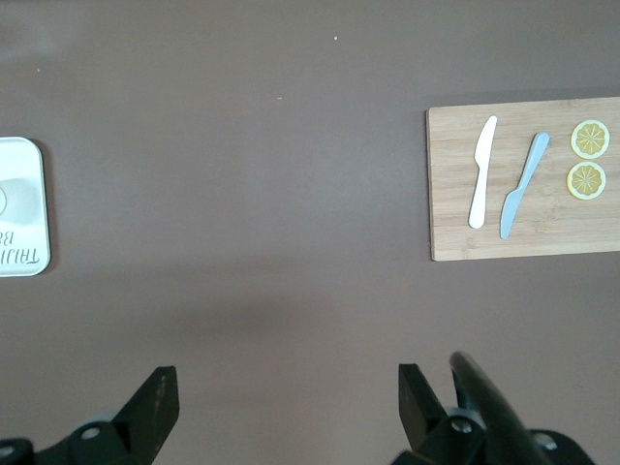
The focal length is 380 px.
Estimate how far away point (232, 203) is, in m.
0.598
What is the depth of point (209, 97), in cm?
58.8
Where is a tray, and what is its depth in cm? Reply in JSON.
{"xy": [21, 255], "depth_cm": 60.5}
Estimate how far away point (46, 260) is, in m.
0.605
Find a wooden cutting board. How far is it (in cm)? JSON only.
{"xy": [557, 218], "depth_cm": 58.1}
